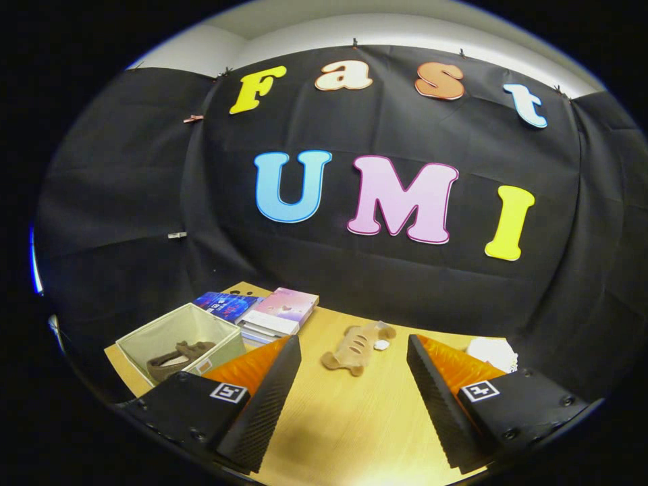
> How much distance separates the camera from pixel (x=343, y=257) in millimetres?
820 millimetres from the camera.
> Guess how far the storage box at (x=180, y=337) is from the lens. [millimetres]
442 millimetres from the camera.
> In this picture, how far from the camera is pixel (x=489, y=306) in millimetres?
The depth is 629 millimetres.
